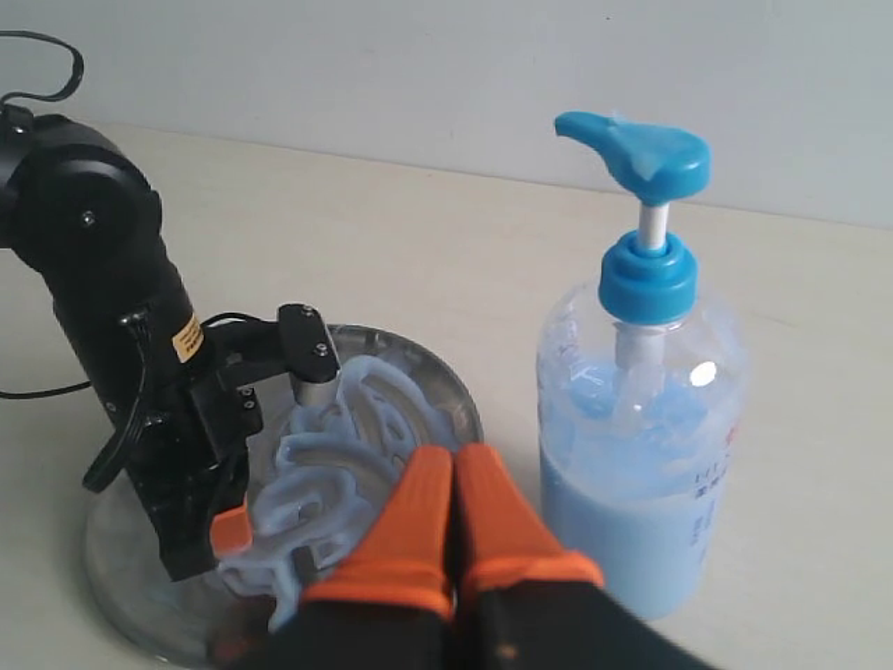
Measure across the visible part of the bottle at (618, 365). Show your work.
True size ≈ 8.2 cm
Opposite edges: (537, 359), (745, 376)
Apparent size = √((745 − 537)² + (376 − 359)²) = 209 px
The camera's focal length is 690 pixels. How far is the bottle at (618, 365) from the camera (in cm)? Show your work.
Depth = focal length × true size ÷ apparent size = 690 × 8.2 ÷ 209 = 27.1 cm
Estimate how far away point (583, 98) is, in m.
0.612
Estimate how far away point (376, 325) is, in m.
0.560
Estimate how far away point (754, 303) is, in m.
0.532
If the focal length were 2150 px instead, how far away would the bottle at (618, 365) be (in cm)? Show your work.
Depth = focal length × true size ÷ apparent size = 2150 × 8.2 ÷ 209 = 84.4 cm
